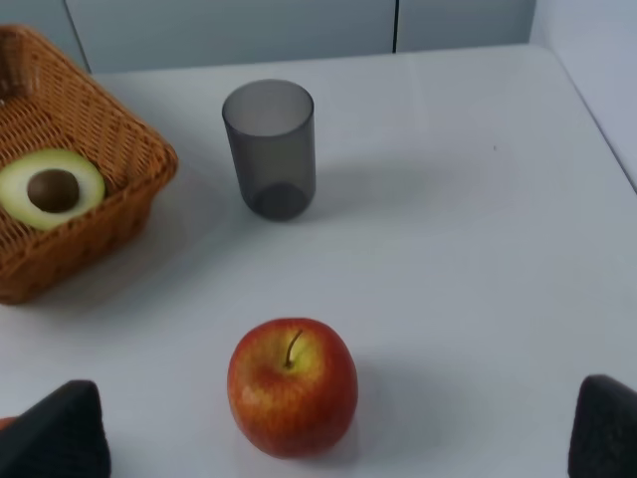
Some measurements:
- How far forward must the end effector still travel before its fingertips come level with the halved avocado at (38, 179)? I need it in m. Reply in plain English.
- Along the tool axis, the halved avocado at (38, 179) sits beyond the tool tip by 0.347 m.
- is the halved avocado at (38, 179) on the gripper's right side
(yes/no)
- No
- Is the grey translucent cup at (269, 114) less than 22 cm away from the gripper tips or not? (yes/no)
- No
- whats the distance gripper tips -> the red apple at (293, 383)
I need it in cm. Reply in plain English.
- The red apple at (293, 383) sits 22.3 cm from the gripper's fingertips.
